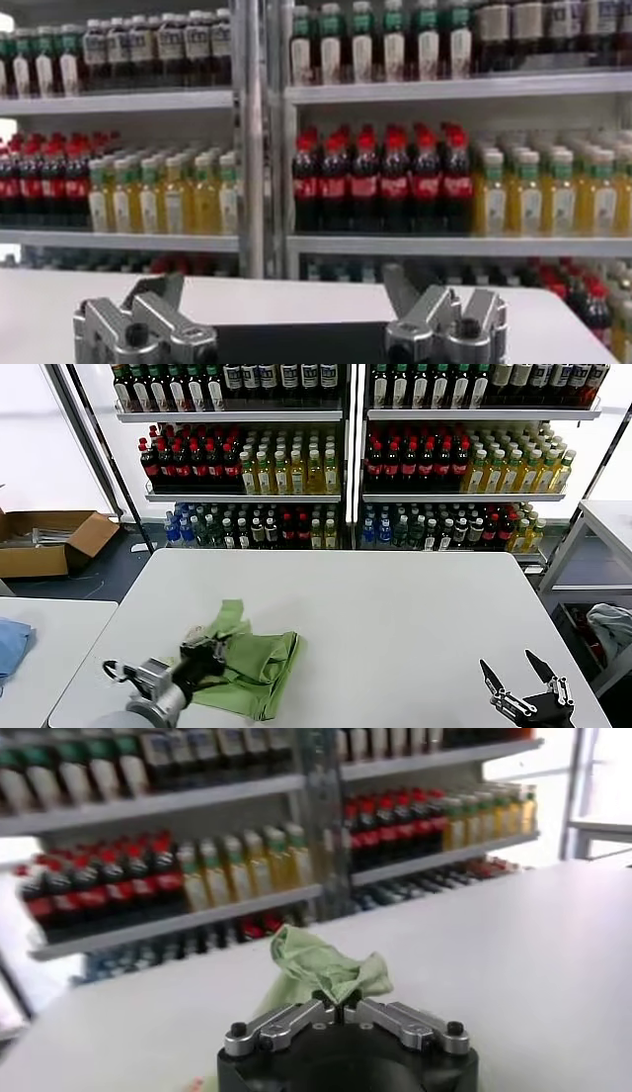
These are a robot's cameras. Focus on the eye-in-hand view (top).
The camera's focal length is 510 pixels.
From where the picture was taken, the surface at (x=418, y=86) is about 115.8 cm away.
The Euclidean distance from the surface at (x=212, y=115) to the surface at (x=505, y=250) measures 89.7 cm.
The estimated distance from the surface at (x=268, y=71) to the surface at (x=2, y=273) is 68.8 cm.
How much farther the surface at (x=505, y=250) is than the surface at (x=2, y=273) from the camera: 36.0 cm.
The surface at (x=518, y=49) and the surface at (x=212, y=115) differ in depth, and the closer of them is the surface at (x=518, y=49).
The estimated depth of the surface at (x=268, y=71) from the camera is 116.8 cm.
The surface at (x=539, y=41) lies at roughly 115.8 cm from the camera.
